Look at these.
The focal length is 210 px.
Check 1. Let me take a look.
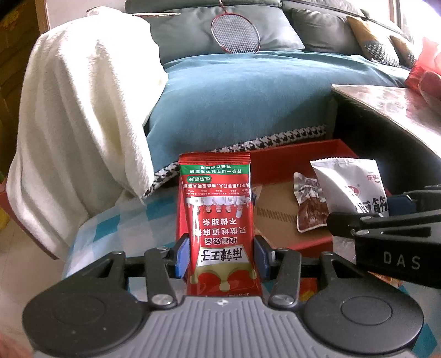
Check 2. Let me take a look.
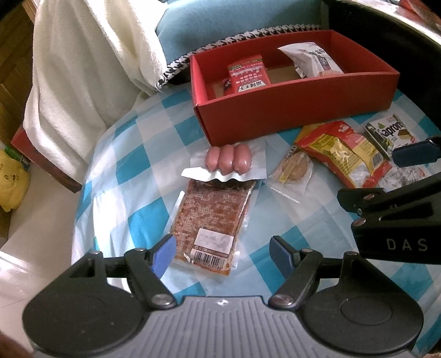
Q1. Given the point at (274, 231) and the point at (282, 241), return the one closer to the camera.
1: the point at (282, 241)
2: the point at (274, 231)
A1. 1

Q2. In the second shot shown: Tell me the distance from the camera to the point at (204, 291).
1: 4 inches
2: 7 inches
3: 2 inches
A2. 2

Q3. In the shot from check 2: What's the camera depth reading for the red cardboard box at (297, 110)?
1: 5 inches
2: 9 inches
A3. 2

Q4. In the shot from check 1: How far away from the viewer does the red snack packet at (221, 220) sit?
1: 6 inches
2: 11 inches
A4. 1

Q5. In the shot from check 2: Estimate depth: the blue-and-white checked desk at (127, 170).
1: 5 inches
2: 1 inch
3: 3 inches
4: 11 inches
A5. 4

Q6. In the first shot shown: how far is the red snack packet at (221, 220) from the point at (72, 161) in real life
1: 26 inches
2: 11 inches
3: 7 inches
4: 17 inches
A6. 2

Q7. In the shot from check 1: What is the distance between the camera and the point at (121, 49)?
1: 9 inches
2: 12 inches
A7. 1

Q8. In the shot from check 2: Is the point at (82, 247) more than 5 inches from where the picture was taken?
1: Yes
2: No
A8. 1

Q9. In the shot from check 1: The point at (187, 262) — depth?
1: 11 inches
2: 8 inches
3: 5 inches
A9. 3

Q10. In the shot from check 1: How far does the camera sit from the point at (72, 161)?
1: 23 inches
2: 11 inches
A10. 2

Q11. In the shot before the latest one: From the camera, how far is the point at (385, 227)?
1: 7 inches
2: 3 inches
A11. 2

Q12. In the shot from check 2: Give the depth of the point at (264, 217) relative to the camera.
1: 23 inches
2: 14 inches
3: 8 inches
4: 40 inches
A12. 3

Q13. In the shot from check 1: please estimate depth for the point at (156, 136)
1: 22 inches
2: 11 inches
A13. 2

